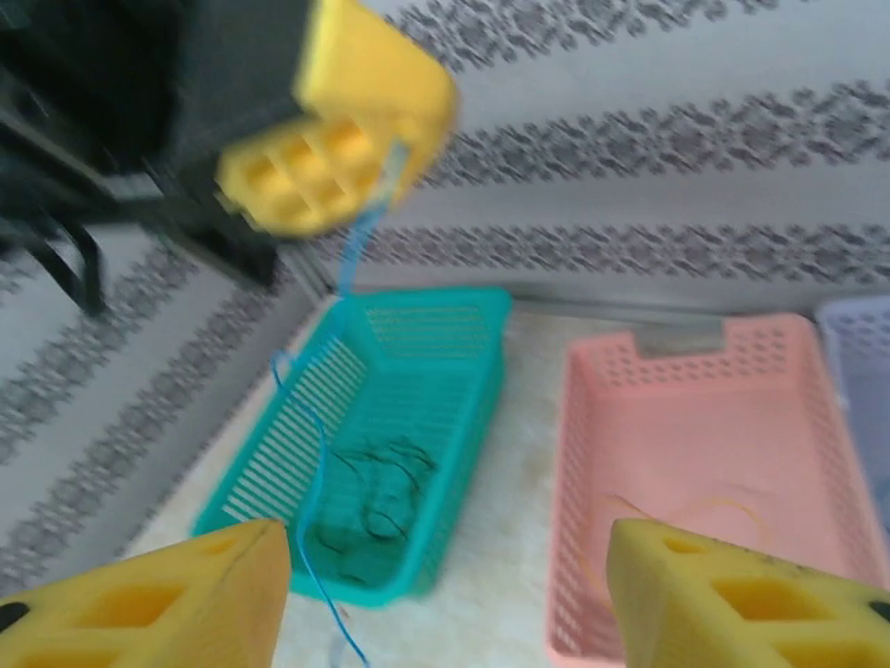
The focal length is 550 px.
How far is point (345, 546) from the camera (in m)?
0.58
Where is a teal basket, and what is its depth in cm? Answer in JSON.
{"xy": [403, 379], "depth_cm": 72.0}
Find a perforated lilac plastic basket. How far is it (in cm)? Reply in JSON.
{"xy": [854, 326], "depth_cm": 46.5}
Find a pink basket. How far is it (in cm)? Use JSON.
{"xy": [725, 444], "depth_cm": 49.7}
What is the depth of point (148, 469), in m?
0.78
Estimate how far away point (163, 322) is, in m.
0.78
